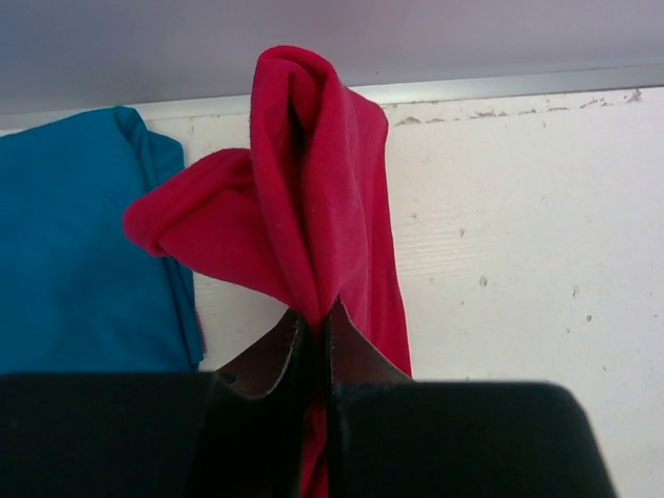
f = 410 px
The depth of pixel x=593, y=286 is 364 mm.
The depth of pixel x=514, y=372 is 347 mm.
The depth of pixel x=126, y=369 is 280 mm.
The depth of pixel x=114, y=40 is 231 mm.
The depth of pixel x=211, y=100 is 318 mm.
